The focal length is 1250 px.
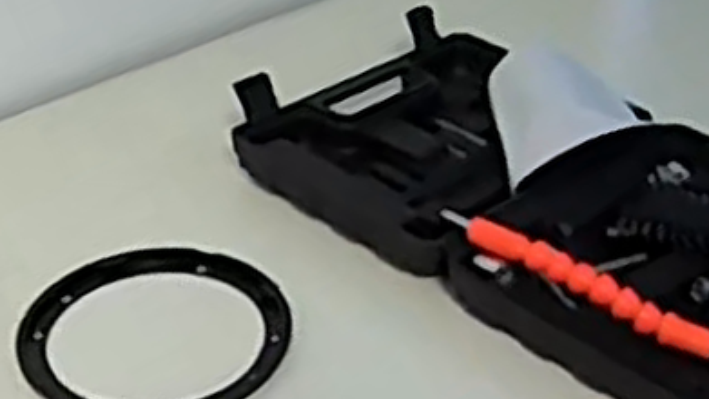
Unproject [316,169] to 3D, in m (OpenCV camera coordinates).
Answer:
(-0.022, -0.017, 0.735)

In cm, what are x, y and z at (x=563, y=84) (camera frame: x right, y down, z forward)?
(12.7, -7.0, 76.1)

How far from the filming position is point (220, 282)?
0.685m

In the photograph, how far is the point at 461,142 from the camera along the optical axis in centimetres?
79.1

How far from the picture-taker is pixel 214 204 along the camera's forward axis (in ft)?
2.523

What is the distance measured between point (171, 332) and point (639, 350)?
0.791 feet

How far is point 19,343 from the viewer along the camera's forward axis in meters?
0.633

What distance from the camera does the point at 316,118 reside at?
0.778 m

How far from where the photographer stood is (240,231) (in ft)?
2.456

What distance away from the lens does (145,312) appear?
66.8 cm

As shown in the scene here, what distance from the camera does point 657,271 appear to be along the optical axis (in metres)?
0.695

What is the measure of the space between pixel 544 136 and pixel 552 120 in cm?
1.3

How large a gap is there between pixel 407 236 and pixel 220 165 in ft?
0.548

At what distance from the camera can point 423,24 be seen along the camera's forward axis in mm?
888

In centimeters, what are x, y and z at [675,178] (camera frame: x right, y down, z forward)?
(19.4, -1.3, 75.3)

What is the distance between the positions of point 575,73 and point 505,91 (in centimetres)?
4.5
